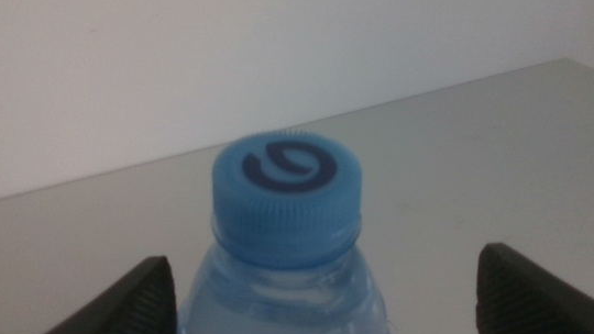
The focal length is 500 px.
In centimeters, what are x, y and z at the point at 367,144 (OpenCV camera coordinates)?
(6.2, -2.0, 43.6)

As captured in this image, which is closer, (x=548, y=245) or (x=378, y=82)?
(x=548, y=245)

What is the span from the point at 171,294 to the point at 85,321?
31 millimetres

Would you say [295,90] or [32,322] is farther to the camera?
[295,90]

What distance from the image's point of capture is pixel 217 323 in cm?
27.2

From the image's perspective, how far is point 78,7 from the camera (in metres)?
0.307

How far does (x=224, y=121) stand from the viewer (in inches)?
15.98

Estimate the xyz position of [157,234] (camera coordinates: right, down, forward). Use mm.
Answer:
(-90, 44, 328)

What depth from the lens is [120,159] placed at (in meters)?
0.378

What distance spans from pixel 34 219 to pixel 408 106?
343 millimetres

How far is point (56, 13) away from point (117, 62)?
4.7 cm

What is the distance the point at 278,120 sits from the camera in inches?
17.05

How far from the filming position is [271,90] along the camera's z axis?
412 mm

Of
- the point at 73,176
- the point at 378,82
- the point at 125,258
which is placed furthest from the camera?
the point at 378,82

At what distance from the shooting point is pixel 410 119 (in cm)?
47.9

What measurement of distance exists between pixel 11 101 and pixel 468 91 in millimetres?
429

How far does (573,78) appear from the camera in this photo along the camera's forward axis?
0.586m

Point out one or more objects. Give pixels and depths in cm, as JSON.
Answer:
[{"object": "blue cap", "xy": [287, 195], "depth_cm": 36.8}]
